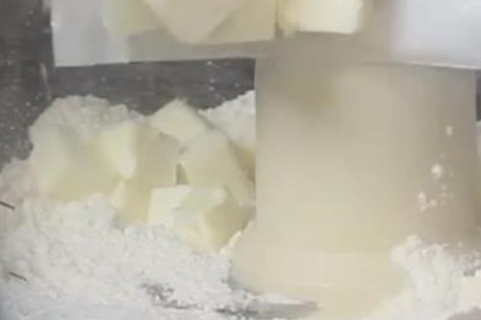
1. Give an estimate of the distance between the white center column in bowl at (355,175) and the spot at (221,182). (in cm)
3.7
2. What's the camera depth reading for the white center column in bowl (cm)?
60.9
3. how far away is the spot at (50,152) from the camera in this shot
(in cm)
63.5
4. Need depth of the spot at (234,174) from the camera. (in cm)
63.3
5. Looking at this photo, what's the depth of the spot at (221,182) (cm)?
63.0
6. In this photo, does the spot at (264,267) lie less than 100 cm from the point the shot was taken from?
yes
